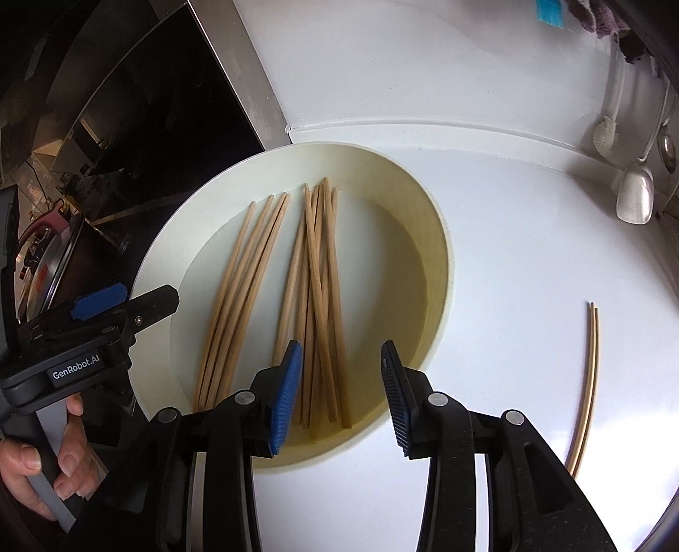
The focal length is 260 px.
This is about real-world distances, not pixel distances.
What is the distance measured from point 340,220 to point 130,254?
0.318 m

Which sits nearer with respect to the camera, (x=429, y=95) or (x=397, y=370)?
(x=397, y=370)

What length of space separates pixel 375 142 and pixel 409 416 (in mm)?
354

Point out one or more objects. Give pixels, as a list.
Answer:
- ladle (635, 195)

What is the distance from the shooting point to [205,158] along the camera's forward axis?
314 mm

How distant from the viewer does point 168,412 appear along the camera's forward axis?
65 millimetres

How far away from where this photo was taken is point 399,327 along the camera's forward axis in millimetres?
188

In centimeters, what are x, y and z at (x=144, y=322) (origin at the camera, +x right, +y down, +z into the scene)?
(-10.7, 1.8, 11.2)

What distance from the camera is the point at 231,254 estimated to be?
0.845 ft

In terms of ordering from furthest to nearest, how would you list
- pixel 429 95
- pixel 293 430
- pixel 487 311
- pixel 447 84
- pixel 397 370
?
1. pixel 429 95
2. pixel 447 84
3. pixel 487 311
4. pixel 293 430
5. pixel 397 370

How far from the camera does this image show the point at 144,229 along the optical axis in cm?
40.1

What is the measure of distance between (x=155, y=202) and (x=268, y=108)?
0.329 m

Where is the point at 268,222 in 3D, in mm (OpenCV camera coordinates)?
(-77, -72, 266)

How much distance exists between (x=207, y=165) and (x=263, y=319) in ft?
0.905

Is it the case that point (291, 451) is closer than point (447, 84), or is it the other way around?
point (291, 451)

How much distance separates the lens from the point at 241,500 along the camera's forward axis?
41mm

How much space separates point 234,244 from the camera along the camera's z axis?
0.266 metres

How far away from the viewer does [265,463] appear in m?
0.117
